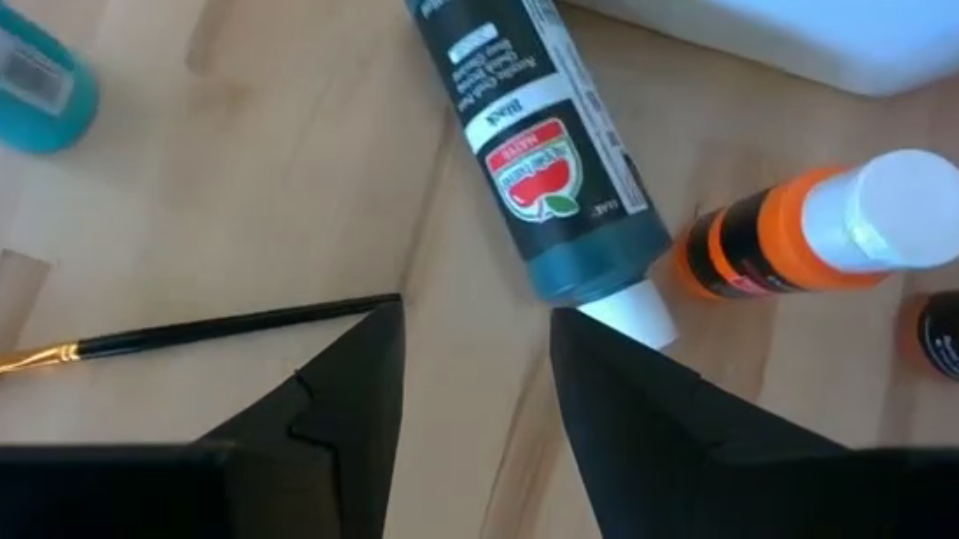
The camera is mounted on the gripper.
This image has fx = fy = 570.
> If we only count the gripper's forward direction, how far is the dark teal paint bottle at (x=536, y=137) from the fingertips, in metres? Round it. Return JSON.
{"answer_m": 0.09}
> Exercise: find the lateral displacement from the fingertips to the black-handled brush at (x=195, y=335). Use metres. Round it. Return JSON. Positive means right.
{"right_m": -0.10}
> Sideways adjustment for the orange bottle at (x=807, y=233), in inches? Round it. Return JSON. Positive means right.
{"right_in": 3}
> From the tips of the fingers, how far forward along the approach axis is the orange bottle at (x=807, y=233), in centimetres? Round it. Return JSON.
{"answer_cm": 4}
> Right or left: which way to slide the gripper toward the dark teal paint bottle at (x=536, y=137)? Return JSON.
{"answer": "right"}
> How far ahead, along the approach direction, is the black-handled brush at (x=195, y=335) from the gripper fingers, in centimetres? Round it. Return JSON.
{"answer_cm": 10}
